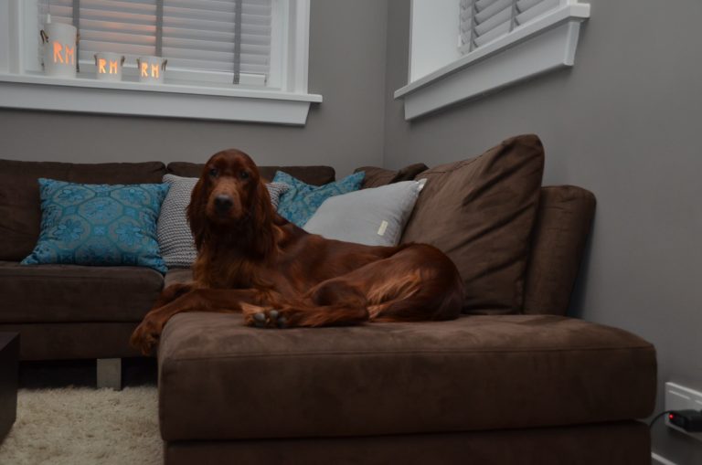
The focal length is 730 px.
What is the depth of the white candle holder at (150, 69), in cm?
358.2
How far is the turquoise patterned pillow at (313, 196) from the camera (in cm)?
303.3
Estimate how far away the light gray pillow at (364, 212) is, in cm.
232.0
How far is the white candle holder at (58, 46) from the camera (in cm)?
341.8
